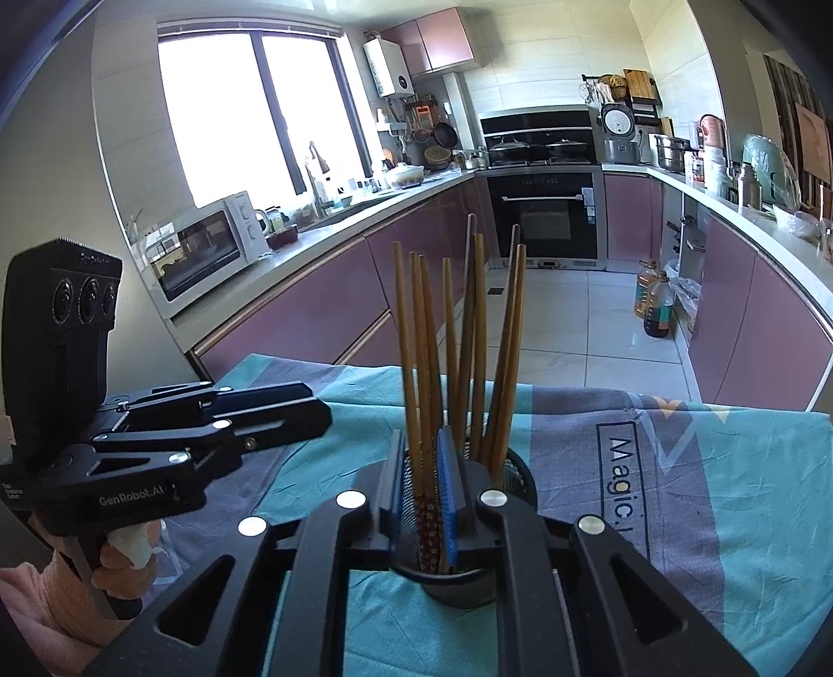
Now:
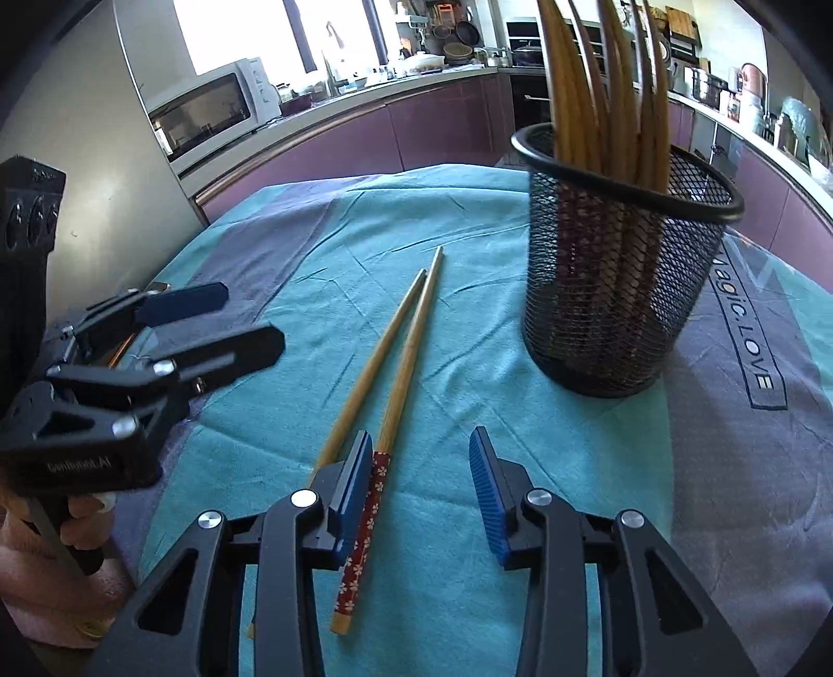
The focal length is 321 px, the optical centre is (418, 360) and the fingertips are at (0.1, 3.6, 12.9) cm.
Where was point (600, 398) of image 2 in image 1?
[459, 608]
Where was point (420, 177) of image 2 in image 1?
[367, 388]
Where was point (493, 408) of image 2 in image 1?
[388, 609]
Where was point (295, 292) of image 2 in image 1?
[274, 502]
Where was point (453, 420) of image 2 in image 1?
[365, 613]
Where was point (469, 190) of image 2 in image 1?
[400, 411]
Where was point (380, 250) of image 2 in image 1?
[332, 473]
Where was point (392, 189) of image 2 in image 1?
[345, 404]
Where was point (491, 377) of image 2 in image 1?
[390, 590]
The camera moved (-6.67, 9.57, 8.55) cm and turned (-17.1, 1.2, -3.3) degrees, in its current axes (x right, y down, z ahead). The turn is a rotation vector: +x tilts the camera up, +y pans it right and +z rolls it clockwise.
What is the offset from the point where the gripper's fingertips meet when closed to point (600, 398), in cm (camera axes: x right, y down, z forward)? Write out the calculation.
Match in image 1: (459, 608)
Lens distortion: too large to triangulate
Depth ≈ 12.6 cm
Right of the camera ≈ 8.1 cm
Down from the camera ≈ 1.7 cm
Offset = (right, down, depth) - fingertips = (8.1, 1.7, 12.6) - (0.1, 3.6, 12.9) = (8.0, -1.9, -0.3) cm
Would the fingertips close on that exact spot? no
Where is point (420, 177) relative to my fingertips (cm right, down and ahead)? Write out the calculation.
Match in image 1: (367, 388)
Lens distortion: too large to triangulate
Depth ≈ 27.5 cm
Right of the camera ≈ 0.2 cm
Down from the camera ≈ -17.8 cm
Offset = (right, down, depth) - fingertips = (0.2, -17.8, 27.5) - (0.1, 3.6, 12.9) = (0.1, -21.4, 14.6) cm
Would the fingertips close on that exact spot? no
